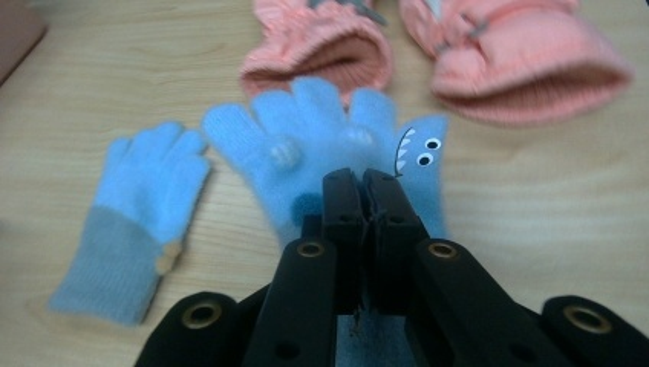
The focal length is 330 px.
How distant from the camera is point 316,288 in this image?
6.0 centimetres

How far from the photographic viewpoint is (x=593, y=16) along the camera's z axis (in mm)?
234

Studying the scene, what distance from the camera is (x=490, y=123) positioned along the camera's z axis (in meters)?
0.204

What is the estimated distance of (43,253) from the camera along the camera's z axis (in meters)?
0.214

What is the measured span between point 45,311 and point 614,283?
0.301m

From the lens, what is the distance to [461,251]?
70 millimetres

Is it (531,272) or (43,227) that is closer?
(531,272)

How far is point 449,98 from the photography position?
20.7 cm

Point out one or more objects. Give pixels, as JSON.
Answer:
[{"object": "blue shark glove", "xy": [337, 153]}]

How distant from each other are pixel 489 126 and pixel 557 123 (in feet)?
0.127

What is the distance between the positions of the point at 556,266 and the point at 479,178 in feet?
0.188

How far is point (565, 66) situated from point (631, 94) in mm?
77

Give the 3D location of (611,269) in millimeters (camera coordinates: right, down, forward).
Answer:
(135, 41, 155)

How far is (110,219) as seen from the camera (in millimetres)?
201

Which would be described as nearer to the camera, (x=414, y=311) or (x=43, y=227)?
(x=414, y=311)

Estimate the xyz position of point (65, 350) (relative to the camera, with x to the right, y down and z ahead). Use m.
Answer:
(-0.141, 0.092, 0.180)

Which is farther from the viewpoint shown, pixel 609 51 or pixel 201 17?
pixel 201 17

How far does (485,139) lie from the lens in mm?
199
